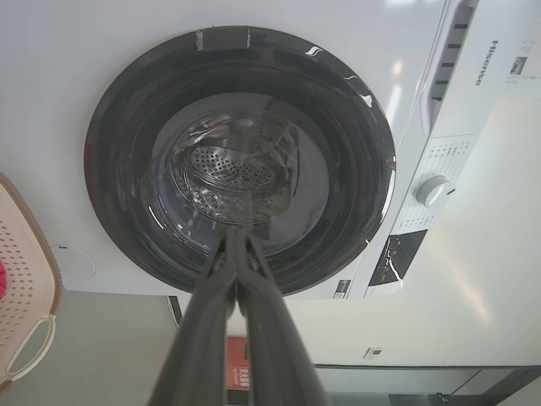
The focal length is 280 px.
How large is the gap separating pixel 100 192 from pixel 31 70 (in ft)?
0.730

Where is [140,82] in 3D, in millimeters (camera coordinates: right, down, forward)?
(-197, -184, 400)

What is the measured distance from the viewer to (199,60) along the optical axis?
394 millimetres

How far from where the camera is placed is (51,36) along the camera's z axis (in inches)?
15.14

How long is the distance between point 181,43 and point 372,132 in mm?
327

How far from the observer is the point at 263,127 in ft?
1.588

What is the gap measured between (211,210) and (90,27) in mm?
365

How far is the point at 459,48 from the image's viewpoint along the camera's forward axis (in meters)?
0.471

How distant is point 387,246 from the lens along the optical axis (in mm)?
679

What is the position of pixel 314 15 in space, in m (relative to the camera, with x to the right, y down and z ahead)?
(0.062, -0.268, 0.406)

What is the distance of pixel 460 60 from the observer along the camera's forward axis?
1.577 feet

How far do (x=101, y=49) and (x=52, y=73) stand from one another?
3.88 inches

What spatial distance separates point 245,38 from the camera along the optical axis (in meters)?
0.392

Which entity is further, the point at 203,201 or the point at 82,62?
the point at 203,201

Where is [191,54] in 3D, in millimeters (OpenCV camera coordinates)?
(-115, -215, 392)

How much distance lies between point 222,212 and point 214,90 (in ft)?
0.822

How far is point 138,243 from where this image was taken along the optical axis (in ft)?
1.712

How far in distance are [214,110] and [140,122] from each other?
0.121 metres

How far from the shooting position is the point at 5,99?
16.43 inches
